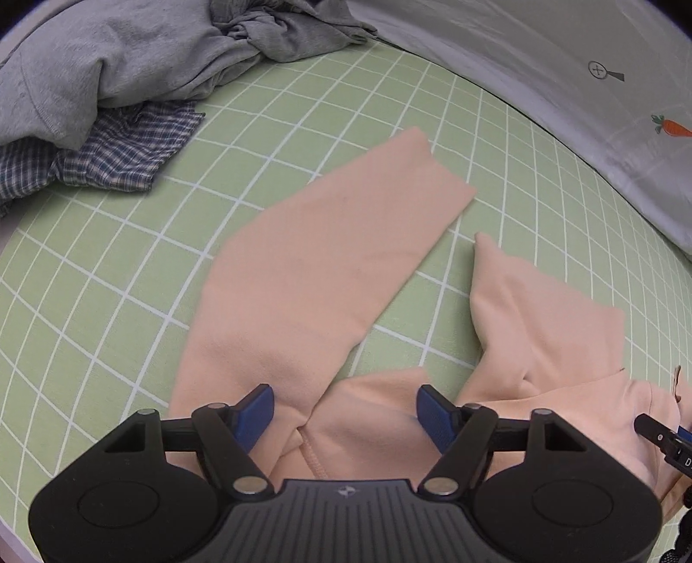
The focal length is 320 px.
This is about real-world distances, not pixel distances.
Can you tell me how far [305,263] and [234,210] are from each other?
0.066 m

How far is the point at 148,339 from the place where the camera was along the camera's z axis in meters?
0.172

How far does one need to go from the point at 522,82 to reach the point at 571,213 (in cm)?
20.7

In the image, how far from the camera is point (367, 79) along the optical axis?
0.284 meters

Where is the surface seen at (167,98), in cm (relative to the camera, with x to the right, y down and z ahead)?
(-15.7, -19.2, 20.6)

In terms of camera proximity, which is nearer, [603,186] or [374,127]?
[374,127]

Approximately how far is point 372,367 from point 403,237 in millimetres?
95

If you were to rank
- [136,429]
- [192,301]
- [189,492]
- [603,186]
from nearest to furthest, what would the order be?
[189,492] < [136,429] < [192,301] < [603,186]

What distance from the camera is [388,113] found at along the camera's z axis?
10.49 inches

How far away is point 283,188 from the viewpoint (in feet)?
0.718

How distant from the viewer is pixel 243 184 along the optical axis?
8.47 inches

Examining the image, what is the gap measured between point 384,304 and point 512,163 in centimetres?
22.5

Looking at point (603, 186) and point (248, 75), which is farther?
point (603, 186)

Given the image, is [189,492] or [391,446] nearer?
[189,492]

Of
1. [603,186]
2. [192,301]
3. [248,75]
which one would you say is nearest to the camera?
[192,301]

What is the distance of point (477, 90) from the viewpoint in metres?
0.319

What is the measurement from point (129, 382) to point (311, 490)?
16.2cm

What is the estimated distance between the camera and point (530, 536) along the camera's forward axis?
0.130 ft

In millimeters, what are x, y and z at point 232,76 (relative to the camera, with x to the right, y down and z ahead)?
(-113, -242, 247)

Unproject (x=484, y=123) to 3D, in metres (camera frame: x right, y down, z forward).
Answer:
(0.158, -0.216, 0.291)

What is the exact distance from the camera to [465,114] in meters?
0.289

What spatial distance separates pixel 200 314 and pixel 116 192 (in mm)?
147

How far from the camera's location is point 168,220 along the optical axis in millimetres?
198
